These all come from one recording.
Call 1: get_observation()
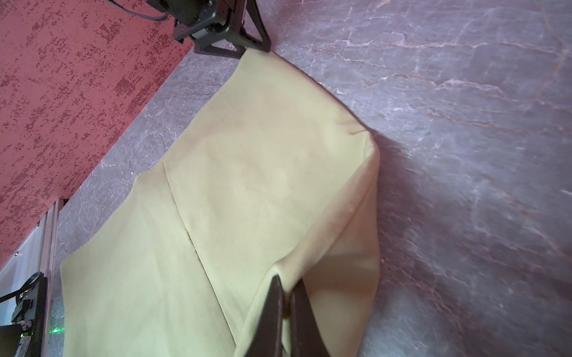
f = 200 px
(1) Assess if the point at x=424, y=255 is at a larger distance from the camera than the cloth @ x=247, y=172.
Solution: nope
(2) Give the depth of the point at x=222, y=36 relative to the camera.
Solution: 0.233 metres
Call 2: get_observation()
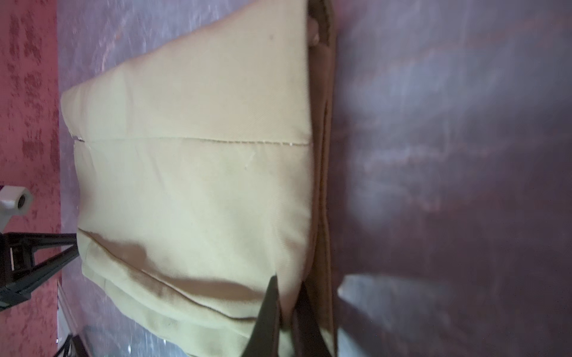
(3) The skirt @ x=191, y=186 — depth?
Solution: 0.111 metres
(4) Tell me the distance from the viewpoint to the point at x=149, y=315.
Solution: 0.177 metres
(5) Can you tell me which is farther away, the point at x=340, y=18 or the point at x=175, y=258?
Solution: the point at x=175, y=258
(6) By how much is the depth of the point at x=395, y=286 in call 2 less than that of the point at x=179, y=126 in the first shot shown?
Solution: 0.272 metres
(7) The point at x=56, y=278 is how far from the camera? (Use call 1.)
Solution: 0.351 metres
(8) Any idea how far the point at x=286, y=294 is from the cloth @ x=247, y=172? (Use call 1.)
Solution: 0.156 metres
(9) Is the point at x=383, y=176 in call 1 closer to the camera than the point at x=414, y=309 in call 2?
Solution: nope
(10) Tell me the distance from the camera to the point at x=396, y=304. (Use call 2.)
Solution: 0.076 metres
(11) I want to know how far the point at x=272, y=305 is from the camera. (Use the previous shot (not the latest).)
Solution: 0.075 metres
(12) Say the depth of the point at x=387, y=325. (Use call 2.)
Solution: 0.078 metres
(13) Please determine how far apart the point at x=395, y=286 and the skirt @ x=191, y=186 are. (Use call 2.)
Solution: 0.105 metres
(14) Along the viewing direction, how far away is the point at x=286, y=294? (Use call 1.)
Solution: 0.081 metres
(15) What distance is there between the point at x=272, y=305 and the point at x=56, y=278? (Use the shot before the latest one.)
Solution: 0.496 metres
